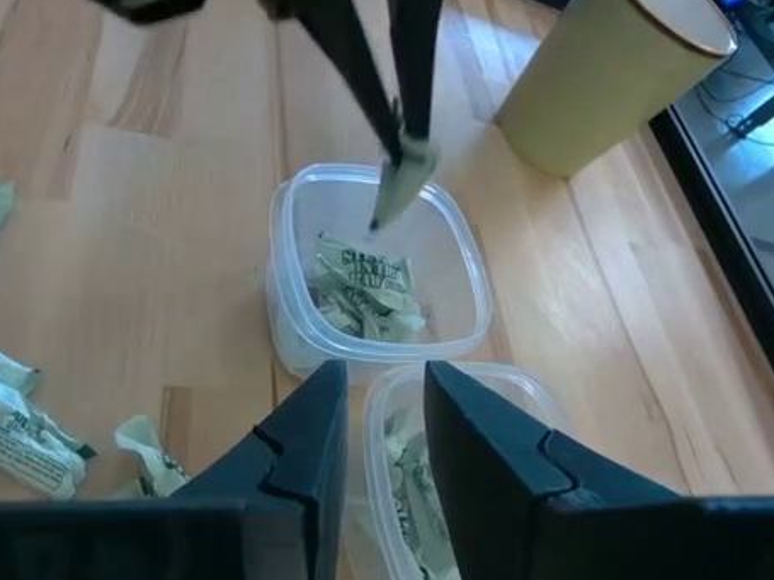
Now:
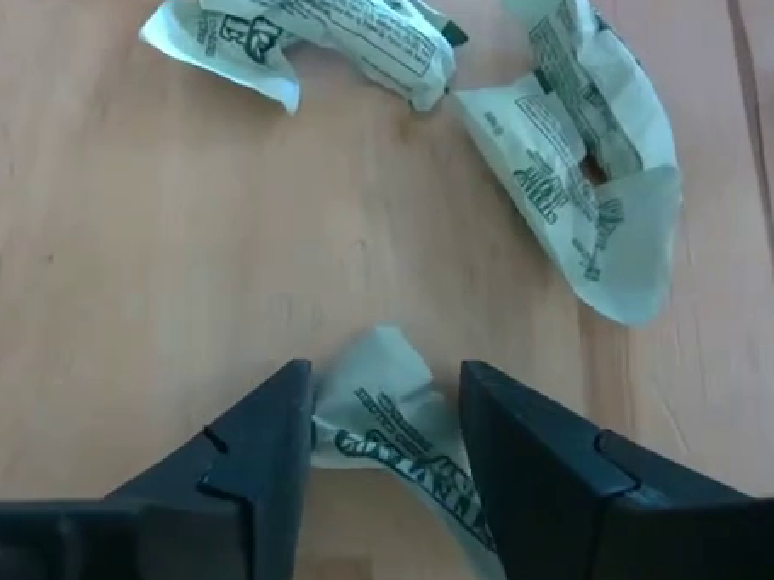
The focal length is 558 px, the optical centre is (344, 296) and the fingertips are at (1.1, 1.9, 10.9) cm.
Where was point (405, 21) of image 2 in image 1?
[46, 454]
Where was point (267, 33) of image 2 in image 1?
out of view
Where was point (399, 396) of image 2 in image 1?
out of view
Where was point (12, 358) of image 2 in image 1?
out of view
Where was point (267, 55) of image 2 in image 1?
out of view
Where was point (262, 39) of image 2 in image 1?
out of view
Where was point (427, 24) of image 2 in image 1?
[66, 450]
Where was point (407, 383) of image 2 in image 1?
out of view
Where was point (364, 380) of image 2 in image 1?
out of view
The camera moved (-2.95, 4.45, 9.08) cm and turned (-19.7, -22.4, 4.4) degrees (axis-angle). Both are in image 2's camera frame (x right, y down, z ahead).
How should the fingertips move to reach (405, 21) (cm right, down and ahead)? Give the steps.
Same point in image 1: (46, 454)
Lens distortion: small
Corrected for the turn = (46, 454) rotated by (19.7, 22.4, -4.4) degrees = (299, 261)
Shift in y = 261 - 21 = 240 px
Pixels from centre = 261 - 296 = -35 px
Depth = (focal length * move down - pixels from centre * move ahead) / shift = (558 * 4.45 - (-35) * 9.08) / 240 = (2483.1 - (-317.8)) / 240 = 2800.9 / 240 = 11.7 cm
Right of the camera = (x - centre x) * depth / focal length = (405 - 344) * 11.7 / 558 = 1.3 cm
Down from the camera = (y - centre y) * depth / focal length = (21 - 296) * 11.7 / 558 = -5.8 cm
Offset = (right, down, depth) - fingertips = (1.3, -5.8, 11.7) - (1.1, 1.9, 10.9) = (0.2, -7.7, 0.8) cm
Between the fingers? no
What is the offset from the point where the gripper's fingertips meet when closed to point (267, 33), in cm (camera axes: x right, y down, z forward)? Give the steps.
Same point in image 1: out of view, so can't triangulate
Estimated depth: about 11.5 cm
Right of the camera = (x - centre x) * depth / focal length = (267 - 344) * 11.5 / 558 = -1.6 cm
Down from the camera = (y - centre y) * depth / focal length = (33 - 296) * 11.5 / 558 = -5.4 cm
Offset = (right, down, depth) - fingertips = (-1.6, -5.4, 11.5) - (1.1, 1.9, 10.9) = (-2.7, -7.3, 0.6) cm
Between the fingers? no
